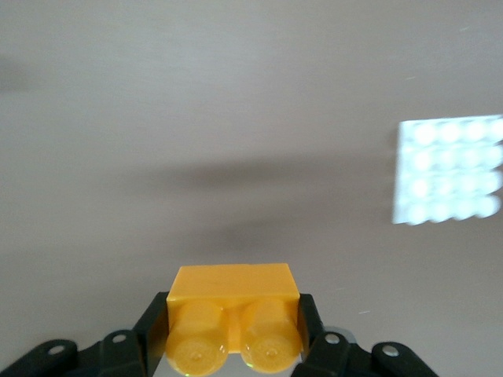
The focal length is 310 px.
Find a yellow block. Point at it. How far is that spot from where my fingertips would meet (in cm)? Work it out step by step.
Where the fingertips would meet: at (234, 307), depth ≈ 16.4 cm
Yellow block: at (225, 308), depth ≈ 13.8 cm
Ahead = object depth - fingertip depth = 13.8 - 16.4 = -2.6 cm
Right of the fingertips ≈ -0.2 cm
Down from the fingertips ≈ -0.9 cm
Distance = √(ahead² + right² + down²) = √((-2.6)² + (-0.2)² + (-0.9)²) = 2.8 cm
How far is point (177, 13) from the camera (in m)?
0.296
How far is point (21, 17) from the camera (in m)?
0.280
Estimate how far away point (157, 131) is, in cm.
32.2
